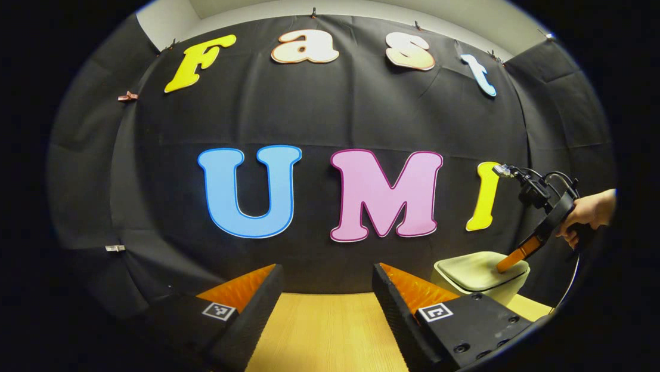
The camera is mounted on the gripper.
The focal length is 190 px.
### Would you say the black cloth wall located at (313, 117) lies more than 10in from where the camera is? (yes/no)
Yes.

### Length of the straight line joining the spot at pixel (468, 138) and the black cloth wall located at (313, 117)? (in inches)
Best guess: 20.9in.

### How far away does the spot at pixel (465, 128) sit from the point where this was shot? (in inches)
Close to 20.2in.

### distance from camera to the spot at pixel (221, 194)? (in inches)
It's about 19.3in away.

### the depth at the spot at pixel (276, 42)? (in inches)
Depth: 18.5in.

### Can you tell how far the spot at pixel (468, 138) is from the camera? (in inches)
Depth: 20.4in.

### What is the true 3D distance from the spot at pixel (221, 194) to the spot at pixel (276, 42)? (in inches)
approx 24.4in

### How far into the scene is the spot at pixel (176, 193), counting from the camera? (in inches)
19.1in or so.

